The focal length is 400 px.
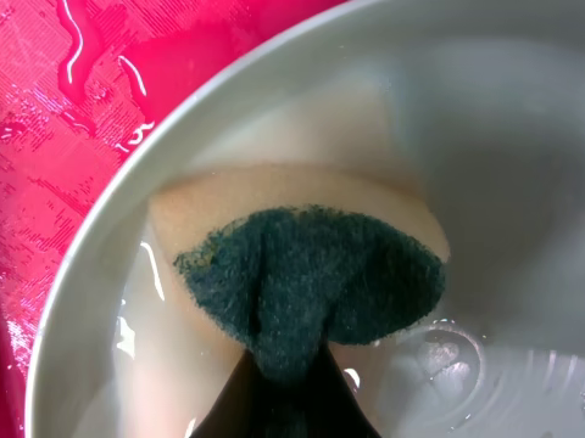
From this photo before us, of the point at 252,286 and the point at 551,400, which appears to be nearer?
the point at 252,286

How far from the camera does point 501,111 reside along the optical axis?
88mm

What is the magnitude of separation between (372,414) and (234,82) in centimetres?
9.4

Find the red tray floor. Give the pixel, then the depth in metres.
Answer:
(10, 146), 0.078 metres

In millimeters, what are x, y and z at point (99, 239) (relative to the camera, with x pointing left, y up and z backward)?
(40, -4, -81)

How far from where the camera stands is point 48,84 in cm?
7.6

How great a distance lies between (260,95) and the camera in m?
0.079

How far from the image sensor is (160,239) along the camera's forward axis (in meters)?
0.081

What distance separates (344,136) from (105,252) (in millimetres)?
56

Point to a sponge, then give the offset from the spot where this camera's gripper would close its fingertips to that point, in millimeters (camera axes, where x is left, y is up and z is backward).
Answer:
(307,286), offset (-5, 20, 14)

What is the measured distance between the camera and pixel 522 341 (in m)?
0.109

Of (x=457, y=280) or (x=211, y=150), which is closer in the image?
(x=211, y=150)

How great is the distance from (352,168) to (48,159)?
64 mm

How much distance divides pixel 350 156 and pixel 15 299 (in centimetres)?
8.1

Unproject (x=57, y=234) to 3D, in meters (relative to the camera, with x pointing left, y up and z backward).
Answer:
(0.051, -0.003, -0.085)

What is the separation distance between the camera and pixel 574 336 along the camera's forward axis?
0.112 metres

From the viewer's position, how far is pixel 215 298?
3.18 inches

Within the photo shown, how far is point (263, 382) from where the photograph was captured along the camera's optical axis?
79 millimetres
